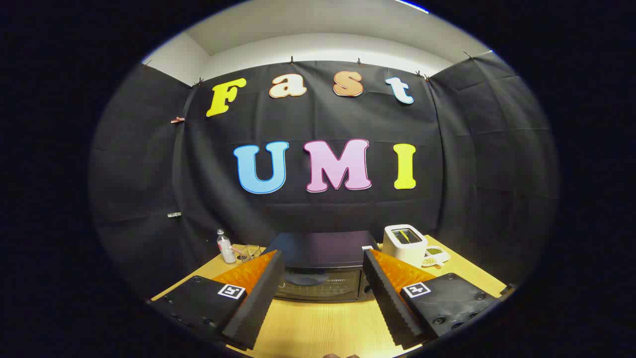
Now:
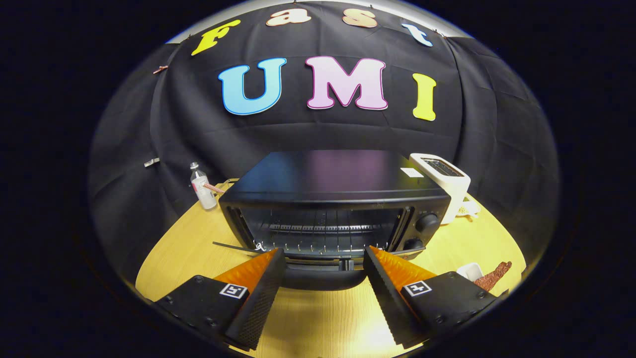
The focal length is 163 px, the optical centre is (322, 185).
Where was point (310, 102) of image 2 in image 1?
[308, 187]
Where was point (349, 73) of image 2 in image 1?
[338, 158]
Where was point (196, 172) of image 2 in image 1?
[222, 236]
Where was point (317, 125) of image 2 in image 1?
[314, 205]
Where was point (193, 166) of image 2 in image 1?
[219, 232]
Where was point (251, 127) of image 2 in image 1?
[261, 203]
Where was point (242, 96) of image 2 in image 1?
[254, 176]
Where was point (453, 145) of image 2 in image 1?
[436, 203]
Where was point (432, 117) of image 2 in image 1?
[412, 185]
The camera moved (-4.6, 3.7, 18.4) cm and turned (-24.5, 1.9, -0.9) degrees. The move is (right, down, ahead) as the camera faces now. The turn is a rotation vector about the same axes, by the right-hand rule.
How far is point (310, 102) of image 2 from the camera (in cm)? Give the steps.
Match in image 1: (308, 187)
Lens distortion: too large to triangulate
Depth ≈ 57.2 cm
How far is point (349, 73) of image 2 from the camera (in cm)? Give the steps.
Match in image 1: (338, 158)
Lens distortion: too large to triangulate
Depth ≈ 51.5 cm
